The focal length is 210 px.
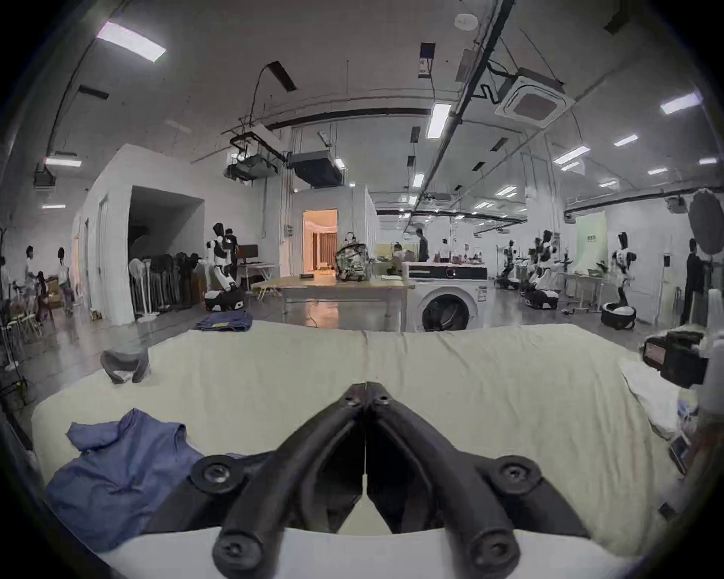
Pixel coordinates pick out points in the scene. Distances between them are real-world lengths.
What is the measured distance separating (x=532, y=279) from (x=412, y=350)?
15.523 feet

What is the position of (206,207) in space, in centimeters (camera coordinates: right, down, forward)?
(-356.9, -188.6, 384.9)

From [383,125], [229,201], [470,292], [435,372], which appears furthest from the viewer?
[383,125]

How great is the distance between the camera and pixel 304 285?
124.5 cm

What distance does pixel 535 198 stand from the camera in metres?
4.739

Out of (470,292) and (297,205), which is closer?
(470,292)

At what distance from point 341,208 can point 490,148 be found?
624.5 centimetres

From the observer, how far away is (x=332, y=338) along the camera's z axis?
2.779ft

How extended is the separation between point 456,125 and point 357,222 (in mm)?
3855

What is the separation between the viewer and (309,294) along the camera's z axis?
52.81 inches

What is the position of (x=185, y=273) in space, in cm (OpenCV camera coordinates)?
(-362.6, -35.1, 343.9)

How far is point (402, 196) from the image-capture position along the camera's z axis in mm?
7543

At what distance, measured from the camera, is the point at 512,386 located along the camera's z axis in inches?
17.33

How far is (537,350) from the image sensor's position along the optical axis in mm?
605

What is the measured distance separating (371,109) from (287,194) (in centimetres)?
383.2

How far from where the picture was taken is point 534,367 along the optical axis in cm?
50.3

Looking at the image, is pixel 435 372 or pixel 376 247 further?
pixel 376 247

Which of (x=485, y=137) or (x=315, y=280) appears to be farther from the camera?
(x=485, y=137)

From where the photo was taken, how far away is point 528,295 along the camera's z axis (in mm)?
3451

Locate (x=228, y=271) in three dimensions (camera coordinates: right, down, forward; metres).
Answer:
(-2.382, -0.338, 3.354)

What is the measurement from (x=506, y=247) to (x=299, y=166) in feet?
21.450

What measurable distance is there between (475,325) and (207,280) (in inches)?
200.77

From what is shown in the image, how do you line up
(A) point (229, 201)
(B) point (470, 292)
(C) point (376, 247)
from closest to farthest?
(B) point (470, 292)
(A) point (229, 201)
(C) point (376, 247)
